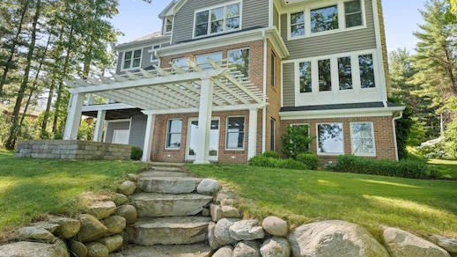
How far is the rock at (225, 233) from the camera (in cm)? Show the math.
Edges: (225, 218), (225, 245)
Physical size ≈ 36.2 cm
Apparent size = 245 - 218 = 27 px
Focal length ≈ 250 px
Distance from the camera = focal length × physical size / apparent size = 250 × 36.2 / 27 = 335.2 cm
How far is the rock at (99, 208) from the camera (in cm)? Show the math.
Edges: (86, 210), (116, 209)
Physical size ≈ 40.1 cm
Apparent size = √((116 - 86)² + (210 - 209)²) = 30 px
Distance from the camera = focal length × physical size / apparent size = 250 × 40.1 / 30 = 334.2 cm
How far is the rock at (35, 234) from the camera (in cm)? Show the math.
Edges: (15, 232), (54, 236)
Physical size ≈ 38.5 cm
Apparent size = √((54 - 15)² + (236 - 232)²) = 39 px
Distance from the camera = focal length × physical size / apparent size = 250 × 38.5 / 39 = 246.8 cm
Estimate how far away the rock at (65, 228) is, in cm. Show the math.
Edges: (49, 221), (79, 221)
Physical size ≈ 33.0 cm
Apparent size = 79 - 49 = 30 px
Distance from the camera = focal length × physical size / apparent size = 250 × 33.0 / 30 = 275.0 cm
